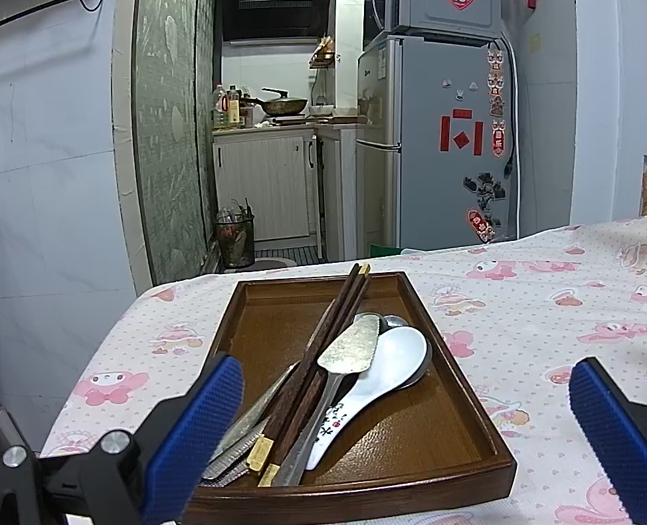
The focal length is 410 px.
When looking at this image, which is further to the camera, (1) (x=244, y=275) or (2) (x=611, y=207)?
(2) (x=611, y=207)

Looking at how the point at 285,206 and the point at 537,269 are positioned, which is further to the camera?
the point at 285,206

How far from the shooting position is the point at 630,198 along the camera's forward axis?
3.110 feet

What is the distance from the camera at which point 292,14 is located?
238.0 cm

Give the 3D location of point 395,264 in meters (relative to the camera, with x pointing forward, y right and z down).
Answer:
(0.527, 0.093, 0.003)

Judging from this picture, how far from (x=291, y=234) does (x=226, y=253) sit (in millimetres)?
448

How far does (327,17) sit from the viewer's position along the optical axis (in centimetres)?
240.3

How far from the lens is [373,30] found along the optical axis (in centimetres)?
108.6

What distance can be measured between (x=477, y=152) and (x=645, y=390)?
0.985 m

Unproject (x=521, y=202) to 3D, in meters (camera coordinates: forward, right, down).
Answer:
(1.143, 0.604, -0.186)

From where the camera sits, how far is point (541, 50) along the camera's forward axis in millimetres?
932

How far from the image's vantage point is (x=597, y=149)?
884 mm

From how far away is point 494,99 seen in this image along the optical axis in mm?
1039

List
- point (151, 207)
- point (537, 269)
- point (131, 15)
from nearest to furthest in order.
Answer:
1. point (537, 269)
2. point (131, 15)
3. point (151, 207)

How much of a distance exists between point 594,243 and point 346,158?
3.575 feet

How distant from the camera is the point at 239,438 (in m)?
0.228

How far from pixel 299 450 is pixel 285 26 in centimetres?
281.0

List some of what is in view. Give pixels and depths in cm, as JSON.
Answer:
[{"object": "grey fridge", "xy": [437, 141], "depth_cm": 107.1}, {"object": "patterned sliding door", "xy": [174, 82], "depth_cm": 140.3}, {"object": "pink cartoon-print cloth", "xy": [539, 306], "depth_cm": 38.0}]
